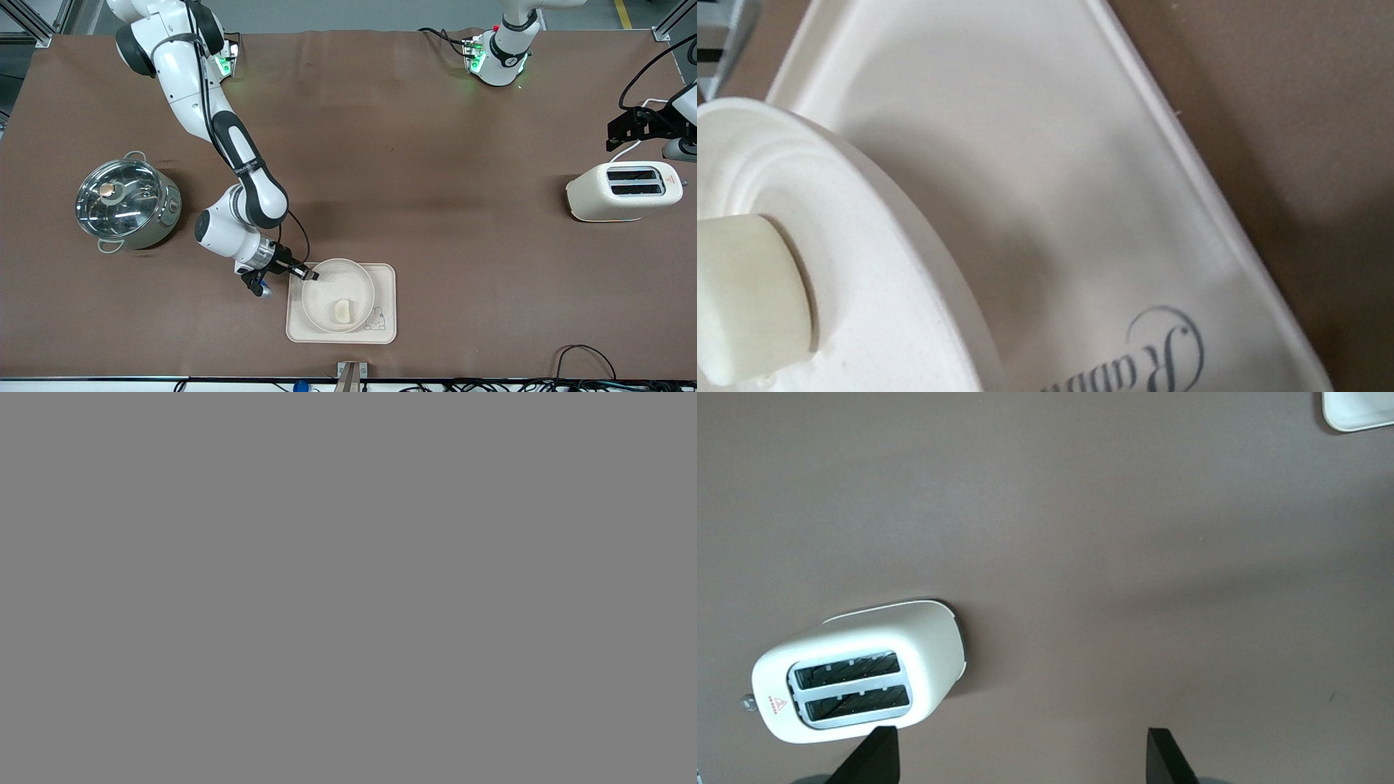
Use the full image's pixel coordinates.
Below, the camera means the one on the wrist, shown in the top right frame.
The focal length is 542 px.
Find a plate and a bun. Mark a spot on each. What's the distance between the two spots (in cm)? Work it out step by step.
Plate: pixel (879, 381), depth ≈ 21.4 cm
Bun: pixel (736, 296), depth ≈ 20.6 cm
Offset across the image ≈ 6.3 cm
Depth offset = 21.4 - 20.6 = 0.8 cm
Distance = √(offset across the image² + depth offset²) = √(6.3² + 0.8²) = 6.4 cm
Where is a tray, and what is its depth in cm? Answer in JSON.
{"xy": [1157, 243], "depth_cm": 15.6}
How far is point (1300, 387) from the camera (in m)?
0.141
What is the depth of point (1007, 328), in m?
0.205
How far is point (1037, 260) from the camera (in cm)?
18.6
